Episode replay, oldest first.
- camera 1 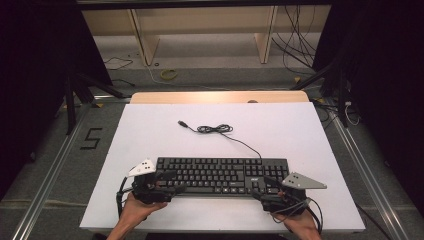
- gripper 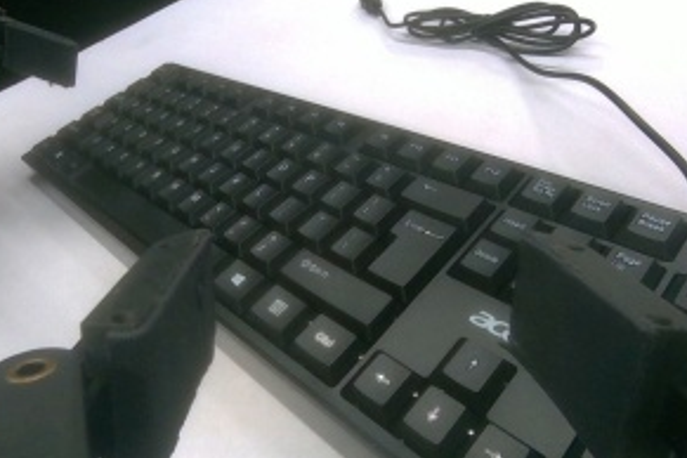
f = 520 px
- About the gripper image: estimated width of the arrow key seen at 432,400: 15 millimeters.
